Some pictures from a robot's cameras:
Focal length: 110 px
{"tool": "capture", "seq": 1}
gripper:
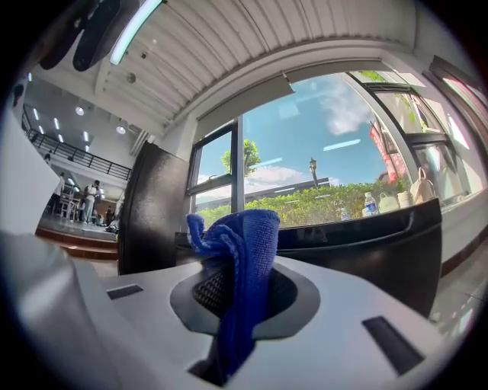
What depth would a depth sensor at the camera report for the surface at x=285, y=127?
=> 116.4 cm
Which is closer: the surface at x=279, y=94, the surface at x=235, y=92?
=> the surface at x=279, y=94
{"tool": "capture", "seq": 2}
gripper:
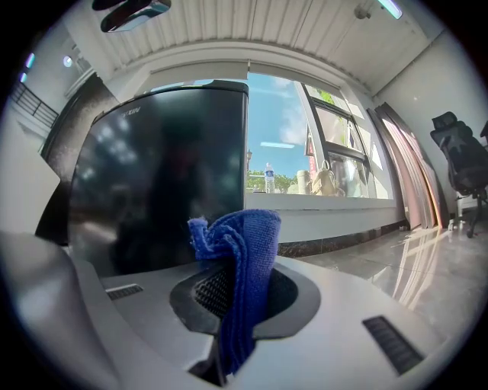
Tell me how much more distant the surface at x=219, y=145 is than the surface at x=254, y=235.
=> 5.3 cm
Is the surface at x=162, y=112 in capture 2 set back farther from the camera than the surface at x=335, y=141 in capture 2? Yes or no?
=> no
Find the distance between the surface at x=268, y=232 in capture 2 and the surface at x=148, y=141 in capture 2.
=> 18.3 cm
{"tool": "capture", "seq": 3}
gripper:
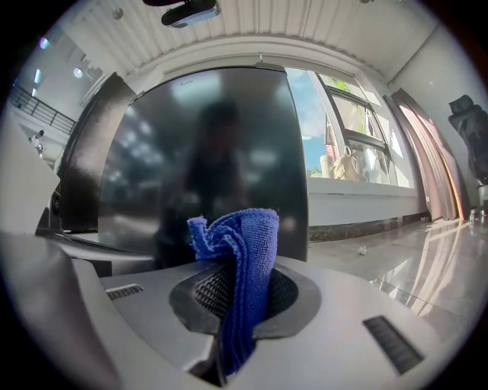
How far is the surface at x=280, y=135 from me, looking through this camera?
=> 13.6 cm
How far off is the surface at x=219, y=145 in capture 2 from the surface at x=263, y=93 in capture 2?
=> 182.5 cm
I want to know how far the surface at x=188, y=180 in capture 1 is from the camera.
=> 166.6 cm
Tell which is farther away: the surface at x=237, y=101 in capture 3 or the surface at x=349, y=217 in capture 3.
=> the surface at x=349, y=217 in capture 3
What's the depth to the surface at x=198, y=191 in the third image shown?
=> 13.3 cm
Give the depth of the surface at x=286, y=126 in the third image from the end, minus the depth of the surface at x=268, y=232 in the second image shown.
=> 108.1 cm
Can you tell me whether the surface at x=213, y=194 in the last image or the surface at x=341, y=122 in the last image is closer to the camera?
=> the surface at x=213, y=194 in the last image
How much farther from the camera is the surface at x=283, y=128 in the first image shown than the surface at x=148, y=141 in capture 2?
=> 105.5 cm
